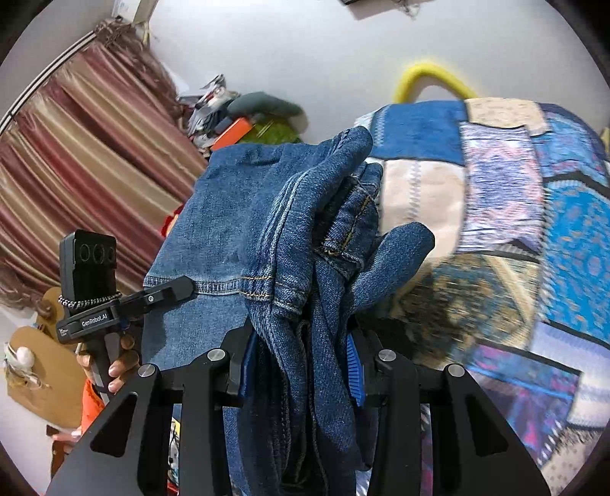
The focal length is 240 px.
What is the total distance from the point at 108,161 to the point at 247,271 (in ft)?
5.922

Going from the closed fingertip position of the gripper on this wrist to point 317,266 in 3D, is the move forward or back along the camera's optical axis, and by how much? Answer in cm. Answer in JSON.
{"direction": "back", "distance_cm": 4.1}

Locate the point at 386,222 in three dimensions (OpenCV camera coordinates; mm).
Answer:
(159, -54, 398)

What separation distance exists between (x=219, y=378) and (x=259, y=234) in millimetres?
54

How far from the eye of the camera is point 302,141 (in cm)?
164.2

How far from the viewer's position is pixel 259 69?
1167mm

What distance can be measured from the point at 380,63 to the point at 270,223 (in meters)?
1.283

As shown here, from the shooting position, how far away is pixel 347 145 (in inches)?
4.23

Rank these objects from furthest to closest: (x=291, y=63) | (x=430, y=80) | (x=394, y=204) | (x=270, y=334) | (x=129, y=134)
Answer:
(x=129, y=134), (x=291, y=63), (x=430, y=80), (x=394, y=204), (x=270, y=334)

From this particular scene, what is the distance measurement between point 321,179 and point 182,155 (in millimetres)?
1763

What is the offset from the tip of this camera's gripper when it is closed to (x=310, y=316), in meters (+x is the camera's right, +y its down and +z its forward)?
(0.004, -0.013, -0.045)

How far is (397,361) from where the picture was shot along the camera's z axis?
0.067m

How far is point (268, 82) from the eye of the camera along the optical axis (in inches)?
49.19

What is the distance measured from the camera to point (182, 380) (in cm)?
6.3

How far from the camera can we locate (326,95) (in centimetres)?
119.2

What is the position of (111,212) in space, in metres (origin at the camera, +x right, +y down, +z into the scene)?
(-1.276, -0.273, 1.218)

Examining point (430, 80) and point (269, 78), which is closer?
point (430, 80)

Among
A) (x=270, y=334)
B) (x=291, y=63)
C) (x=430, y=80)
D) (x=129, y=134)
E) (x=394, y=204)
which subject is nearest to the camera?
(x=270, y=334)

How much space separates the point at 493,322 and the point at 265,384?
25.1 centimetres

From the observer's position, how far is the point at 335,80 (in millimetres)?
1064

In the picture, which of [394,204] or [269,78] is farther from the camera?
[269,78]

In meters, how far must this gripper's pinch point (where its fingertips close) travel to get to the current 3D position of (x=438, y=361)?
0.200

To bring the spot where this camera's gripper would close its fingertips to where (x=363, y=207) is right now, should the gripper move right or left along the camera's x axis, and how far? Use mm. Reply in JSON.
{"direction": "right", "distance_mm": 27}

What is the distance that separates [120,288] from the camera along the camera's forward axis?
130.9cm

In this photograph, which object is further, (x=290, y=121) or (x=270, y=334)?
(x=290, y=121)

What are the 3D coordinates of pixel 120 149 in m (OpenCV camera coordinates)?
(-1.273, -0.737, 1.213)
